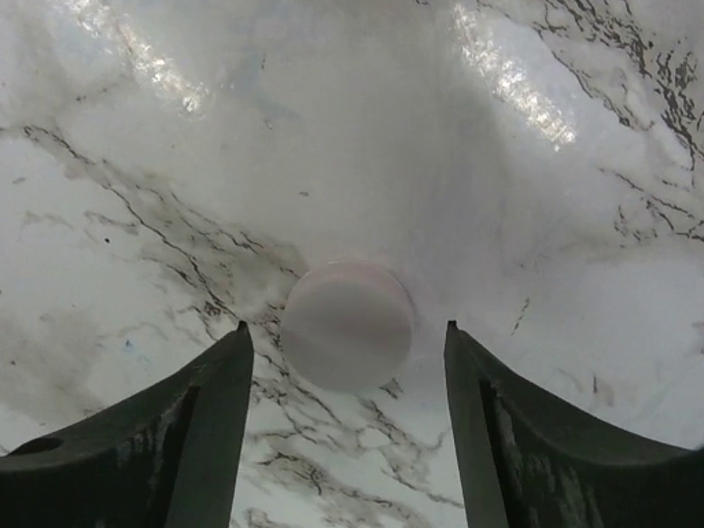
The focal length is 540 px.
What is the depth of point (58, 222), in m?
0.160
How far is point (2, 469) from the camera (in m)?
0.054
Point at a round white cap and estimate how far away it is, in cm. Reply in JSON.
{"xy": [349, 327], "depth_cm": 16.1}
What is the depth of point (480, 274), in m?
0.161
